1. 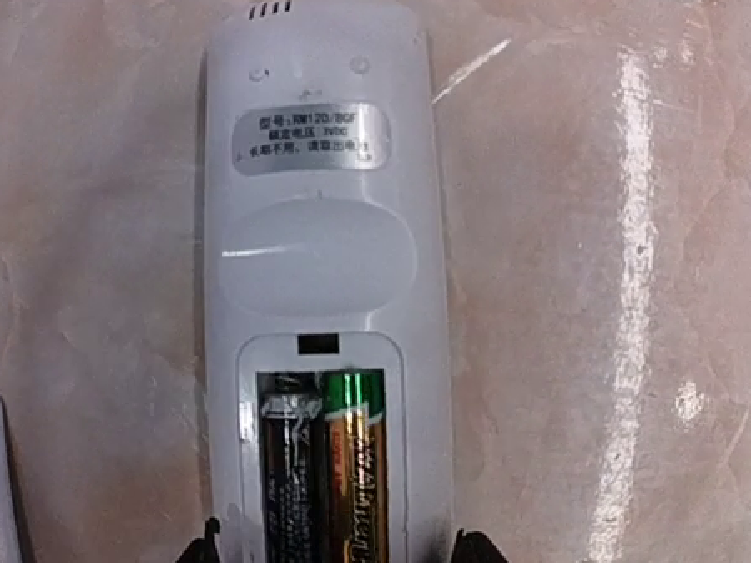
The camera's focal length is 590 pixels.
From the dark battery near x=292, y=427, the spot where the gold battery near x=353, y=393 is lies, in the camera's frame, 0.4 in right, 0.2 in up and 0.0 in back.
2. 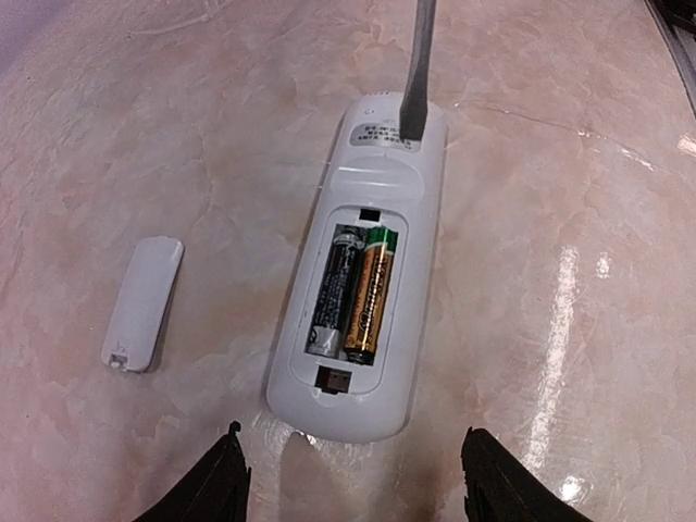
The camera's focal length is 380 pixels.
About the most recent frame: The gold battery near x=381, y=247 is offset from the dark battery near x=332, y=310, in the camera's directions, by 0.6 in right, 0.8 in up and 0.2 in forward.
